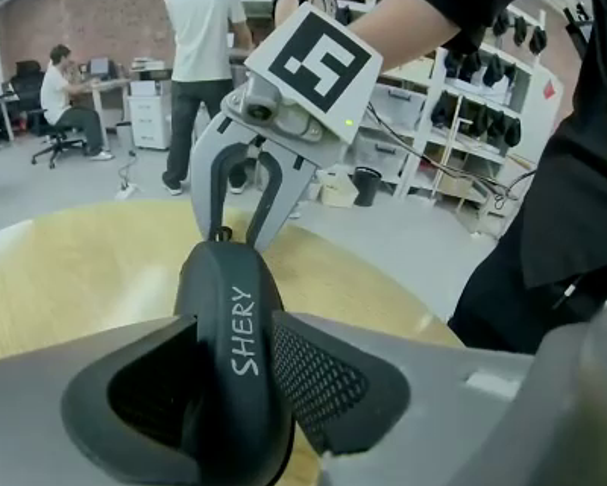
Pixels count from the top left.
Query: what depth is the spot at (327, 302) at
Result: 20.5 centimetres
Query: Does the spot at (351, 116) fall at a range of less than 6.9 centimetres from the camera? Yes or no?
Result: no
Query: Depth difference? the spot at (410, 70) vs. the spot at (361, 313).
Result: 130.5 centimetres
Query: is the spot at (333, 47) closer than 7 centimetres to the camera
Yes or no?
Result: no
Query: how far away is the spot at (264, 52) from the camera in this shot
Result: 12.2 centimetres
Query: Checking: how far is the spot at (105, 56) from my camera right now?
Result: 159.4 centimetres
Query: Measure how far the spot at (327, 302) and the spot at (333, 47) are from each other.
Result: 19.7 centimetres
